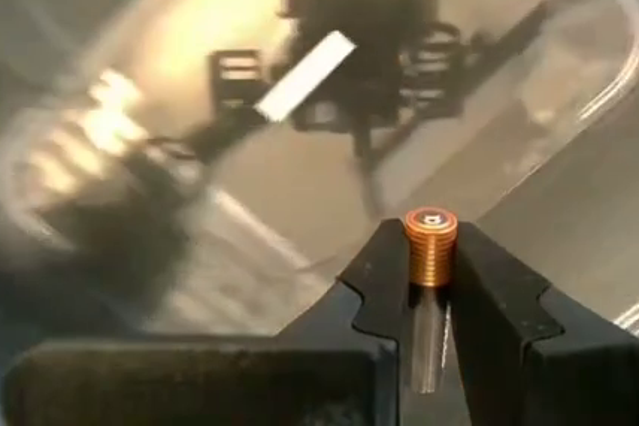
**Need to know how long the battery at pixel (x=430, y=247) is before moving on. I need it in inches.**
About 0.6 inches, I think.

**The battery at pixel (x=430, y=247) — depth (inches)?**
Maybe 3.5 inches.

